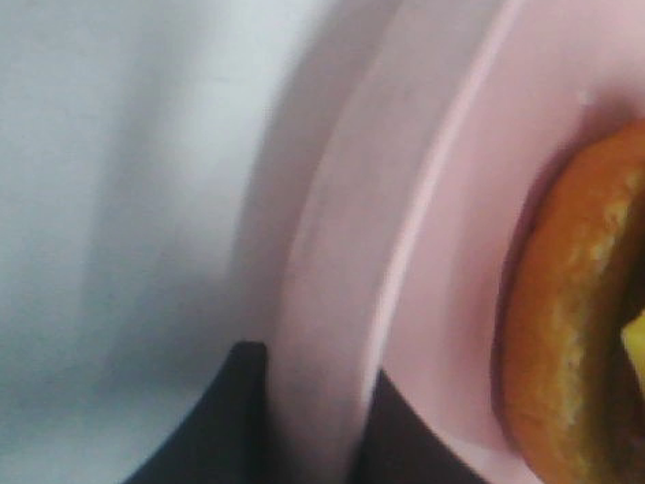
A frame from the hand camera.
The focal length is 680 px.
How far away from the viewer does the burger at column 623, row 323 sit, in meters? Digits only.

0.141

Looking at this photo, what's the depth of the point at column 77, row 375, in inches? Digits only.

4.3

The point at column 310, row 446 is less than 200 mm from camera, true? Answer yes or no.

yes

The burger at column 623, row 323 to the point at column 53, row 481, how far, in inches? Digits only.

4.3

